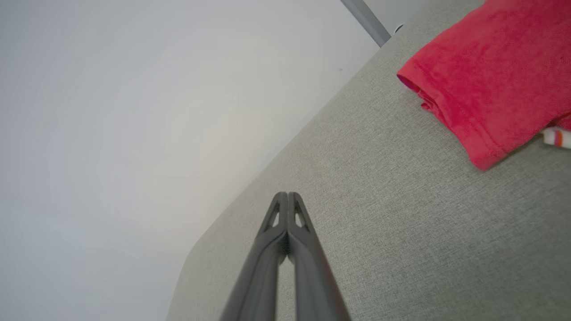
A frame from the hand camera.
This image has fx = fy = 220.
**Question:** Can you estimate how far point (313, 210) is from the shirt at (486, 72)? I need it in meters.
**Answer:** They're about 0.206 meters apart.

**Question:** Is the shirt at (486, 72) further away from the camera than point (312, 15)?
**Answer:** no

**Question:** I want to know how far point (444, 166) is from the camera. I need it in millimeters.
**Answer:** 176 millimeters or so.

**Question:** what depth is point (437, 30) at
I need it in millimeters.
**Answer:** The camera is 259 millimeters from point (437, 30).

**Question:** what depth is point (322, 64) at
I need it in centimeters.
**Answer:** About 58.7 centimeters.

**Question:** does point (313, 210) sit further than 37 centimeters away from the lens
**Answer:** no

